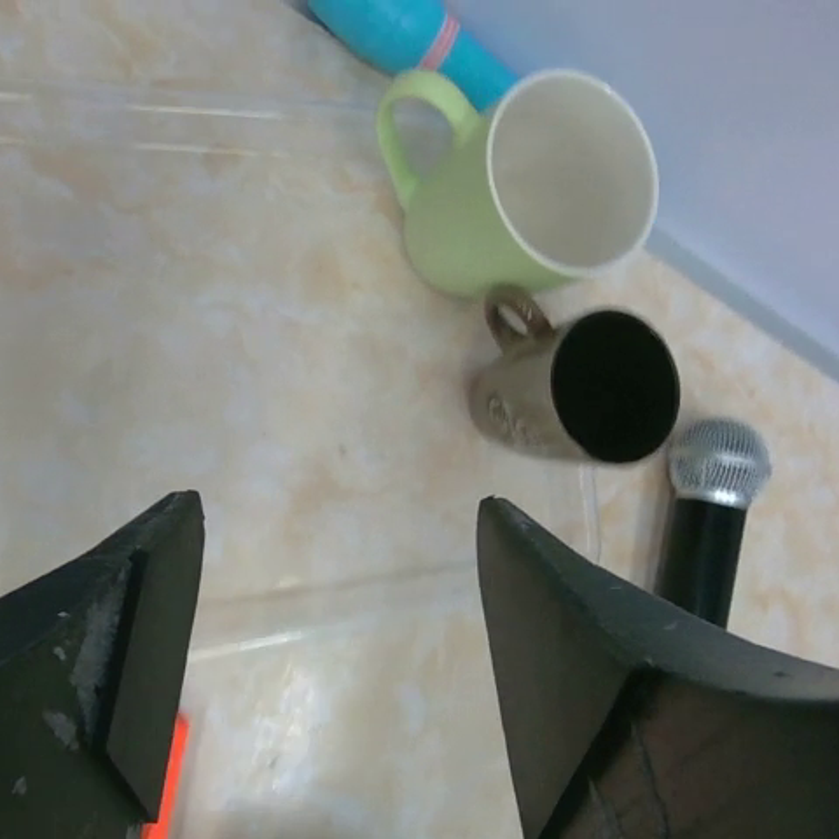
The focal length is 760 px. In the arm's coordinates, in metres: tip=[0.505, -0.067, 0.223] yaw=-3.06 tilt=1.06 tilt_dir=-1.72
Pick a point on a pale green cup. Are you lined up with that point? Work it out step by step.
Pale green cup: pixel (488, 219)
Going straight down, the gripper lands at: (165, 525)
Offset right in the image ≈ 0.101 m
Offset up in the image ≈ 0.115 m
Image right, in the arm's axes = (cos(yaw), sin(yaw)) = (cos(-3.06), sin(-3.06)) = (-0.997, -0.082)
Image up, in the arm's axes = (-sin(yaw), cos(yaw)) = (0.082, -0.997)
Move = offset right × image right + offset up × image up = 0.101 × (-0.997, -0.082) + 0.115 × (0.082, -0.997) = (-0.091, -0.123) m
New position = tip + move = (0.505, -0.067) + (-0.091, -0.123) = (0.414, -0.190) m
Distance to move = √((-0.091)² + (-0.123)²) = 0.153 m
Lined up (within 0.02 m)? 0.153 ≥ 0.02, so no
